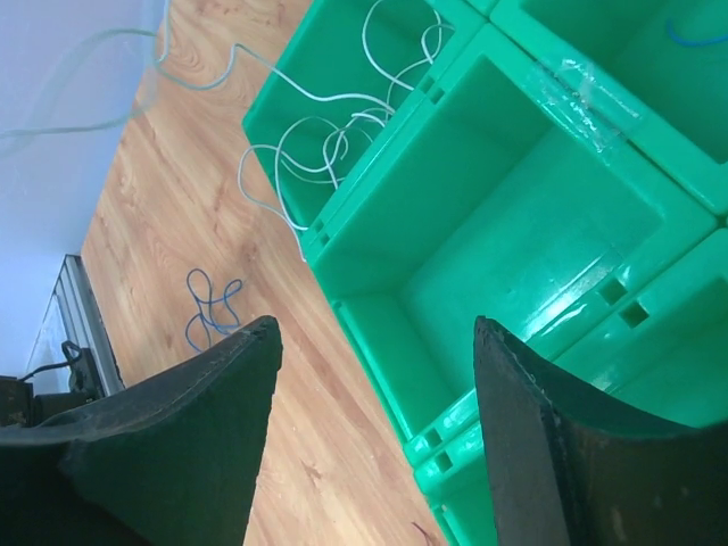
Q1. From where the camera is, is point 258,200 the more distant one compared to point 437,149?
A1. yes

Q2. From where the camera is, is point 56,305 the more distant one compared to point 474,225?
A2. yes

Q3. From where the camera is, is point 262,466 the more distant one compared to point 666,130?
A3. yes

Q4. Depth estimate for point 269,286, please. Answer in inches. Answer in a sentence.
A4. It's about 16.6 inches away.

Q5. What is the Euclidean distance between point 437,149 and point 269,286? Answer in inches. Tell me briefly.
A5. 9.3 inches or so.

